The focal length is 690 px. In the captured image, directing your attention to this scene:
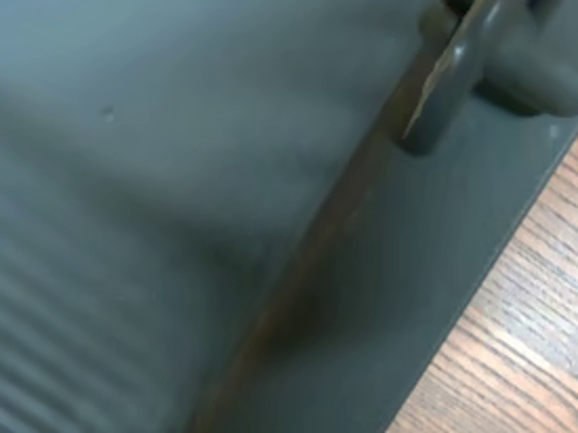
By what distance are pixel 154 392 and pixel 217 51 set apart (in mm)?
164

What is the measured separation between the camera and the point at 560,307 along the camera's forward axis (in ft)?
1.042

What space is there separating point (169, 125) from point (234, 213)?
5.1cm

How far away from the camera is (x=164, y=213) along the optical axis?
0.329 metres

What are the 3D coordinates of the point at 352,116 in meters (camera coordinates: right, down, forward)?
(0.030, -0.046, 0.316)

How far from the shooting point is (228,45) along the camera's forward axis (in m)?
0.323

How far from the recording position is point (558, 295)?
318 mm

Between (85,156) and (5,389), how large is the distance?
12.2cm

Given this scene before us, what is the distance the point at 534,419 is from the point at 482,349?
0.139ft

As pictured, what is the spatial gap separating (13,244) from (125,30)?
0.115 meters

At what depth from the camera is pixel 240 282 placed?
324mm

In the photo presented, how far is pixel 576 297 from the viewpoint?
31.6 cm

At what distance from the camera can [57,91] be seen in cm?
33.5

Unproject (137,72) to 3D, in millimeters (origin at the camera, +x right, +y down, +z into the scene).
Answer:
(-70, -67, 329)

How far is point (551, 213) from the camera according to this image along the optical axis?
1.047 ft

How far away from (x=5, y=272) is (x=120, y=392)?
8.0 centimetres

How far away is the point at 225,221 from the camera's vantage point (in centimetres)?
32.5

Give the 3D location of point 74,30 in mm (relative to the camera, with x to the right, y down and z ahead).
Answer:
(-99, -87, 333)
